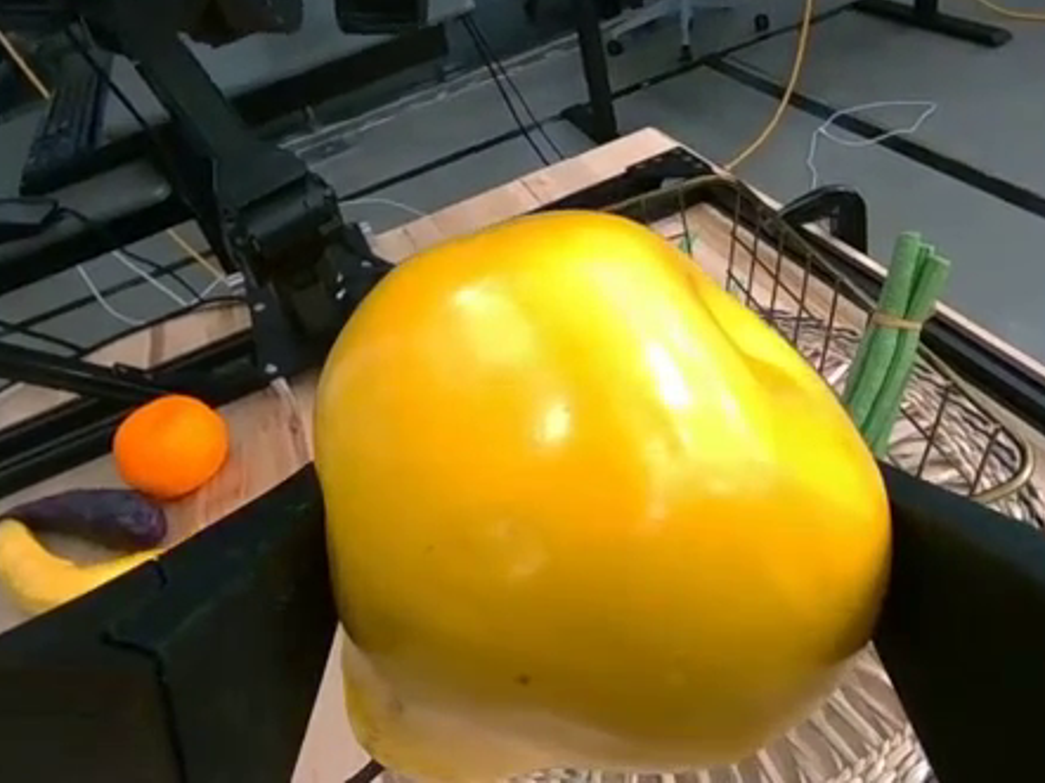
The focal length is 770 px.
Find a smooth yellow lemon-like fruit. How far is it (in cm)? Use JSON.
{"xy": [611, 500], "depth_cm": 7.5}
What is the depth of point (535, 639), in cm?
7.6
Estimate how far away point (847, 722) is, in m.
0.339
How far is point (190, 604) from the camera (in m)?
0.065
